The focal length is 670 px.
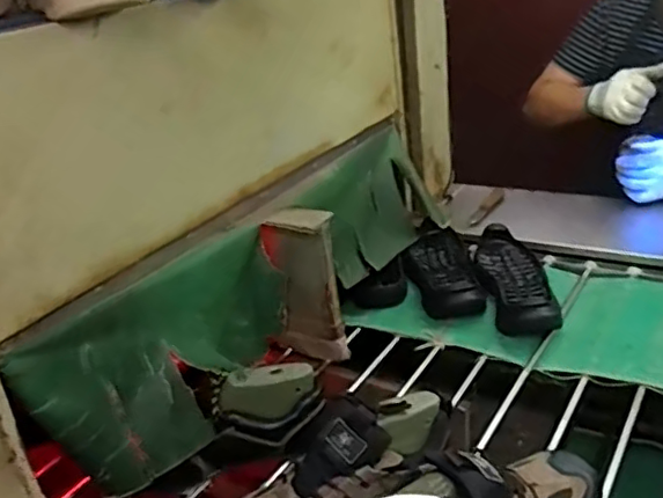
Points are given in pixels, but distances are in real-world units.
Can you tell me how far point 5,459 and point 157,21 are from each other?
46.7 centimetres

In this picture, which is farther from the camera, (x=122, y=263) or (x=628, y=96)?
(x=628, y=96)

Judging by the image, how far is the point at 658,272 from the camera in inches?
43.09

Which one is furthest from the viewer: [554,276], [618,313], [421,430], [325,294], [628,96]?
[628,96]

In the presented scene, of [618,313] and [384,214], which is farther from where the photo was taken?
[384,214]

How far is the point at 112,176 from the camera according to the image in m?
0.688

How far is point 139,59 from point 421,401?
1.543ft

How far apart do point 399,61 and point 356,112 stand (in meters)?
0.160

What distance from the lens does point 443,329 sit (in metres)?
1.018

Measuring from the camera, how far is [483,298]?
3.255ft

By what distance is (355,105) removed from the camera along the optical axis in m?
1.077

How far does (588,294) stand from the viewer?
3.520ft

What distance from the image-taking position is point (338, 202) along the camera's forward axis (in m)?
1.063

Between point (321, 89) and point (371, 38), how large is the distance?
0.529 feet

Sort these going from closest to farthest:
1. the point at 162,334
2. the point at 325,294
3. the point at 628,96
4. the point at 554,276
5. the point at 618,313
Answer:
the point at 162,334 → the point at 325,294 → the point at 618,313 → the point at 554,276 → the point at 628,96

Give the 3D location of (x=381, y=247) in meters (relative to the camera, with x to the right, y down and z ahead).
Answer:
(0.085, -0.003, 1.144)

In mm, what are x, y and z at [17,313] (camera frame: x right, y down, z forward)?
(-294, 60, 625)

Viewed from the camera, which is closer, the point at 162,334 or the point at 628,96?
the point at 162,334

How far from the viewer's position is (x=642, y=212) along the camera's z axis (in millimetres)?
1278

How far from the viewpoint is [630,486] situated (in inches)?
45.00

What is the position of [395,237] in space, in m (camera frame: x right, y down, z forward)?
(0.112, -0.019, 1.173)

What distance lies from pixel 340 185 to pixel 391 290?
192mm

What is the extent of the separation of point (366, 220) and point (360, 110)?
0.594ft
